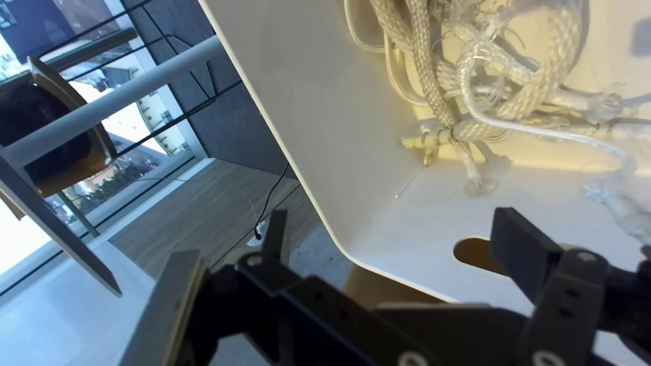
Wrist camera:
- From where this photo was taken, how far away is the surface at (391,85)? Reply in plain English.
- It's roughly 37.5 centimeters from the lens.
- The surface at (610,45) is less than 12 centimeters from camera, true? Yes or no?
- No.
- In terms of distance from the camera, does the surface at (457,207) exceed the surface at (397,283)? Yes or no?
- No.
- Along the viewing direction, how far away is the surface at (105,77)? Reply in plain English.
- 225.6 centimeters, roughly.
